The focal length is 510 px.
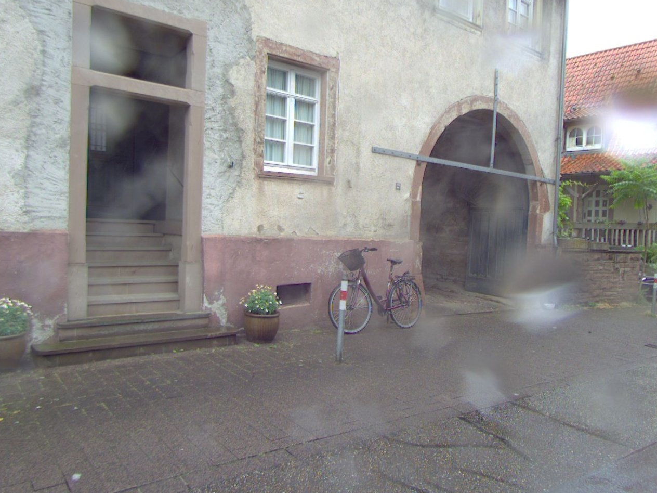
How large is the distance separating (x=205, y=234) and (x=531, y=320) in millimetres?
5842

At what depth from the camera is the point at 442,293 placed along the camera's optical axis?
11207mm

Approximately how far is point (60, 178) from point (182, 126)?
1.50 m

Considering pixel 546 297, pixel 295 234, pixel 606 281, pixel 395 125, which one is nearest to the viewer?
pixel 295 234

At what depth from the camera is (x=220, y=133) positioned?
6289 mm

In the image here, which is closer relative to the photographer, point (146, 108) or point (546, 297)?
point (146, 108)

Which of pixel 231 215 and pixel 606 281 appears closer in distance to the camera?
pixel 231 215

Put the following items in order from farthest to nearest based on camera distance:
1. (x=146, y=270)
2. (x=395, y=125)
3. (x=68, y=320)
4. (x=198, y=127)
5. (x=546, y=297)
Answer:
(x=546, y=297), (x=395, y=125), (x=146, y=270), (x=198, y=127), (x=68, y=320)

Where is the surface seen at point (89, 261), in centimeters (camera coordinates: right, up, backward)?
(-290, -18, -612)

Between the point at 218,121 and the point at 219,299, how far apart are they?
2.11m

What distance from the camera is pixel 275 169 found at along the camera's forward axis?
22.3 ft

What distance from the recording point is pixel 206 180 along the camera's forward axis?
6210mm

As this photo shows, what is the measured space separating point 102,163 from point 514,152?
8.43 m

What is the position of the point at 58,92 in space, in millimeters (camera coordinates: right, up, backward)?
(-2753, 1508, -5141)

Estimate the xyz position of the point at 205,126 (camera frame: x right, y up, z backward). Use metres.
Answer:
(-1.50, 1.39, -6.15)

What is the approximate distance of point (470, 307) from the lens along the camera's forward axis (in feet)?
33.2

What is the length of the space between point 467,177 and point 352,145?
5346mm

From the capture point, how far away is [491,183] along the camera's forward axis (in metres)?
11.7

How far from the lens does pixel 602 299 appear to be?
40.3 ft

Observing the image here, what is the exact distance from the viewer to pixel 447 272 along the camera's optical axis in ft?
42.1

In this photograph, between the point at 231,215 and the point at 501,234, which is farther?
the point at 501,234

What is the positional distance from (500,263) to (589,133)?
490 inches

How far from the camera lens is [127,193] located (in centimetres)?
744
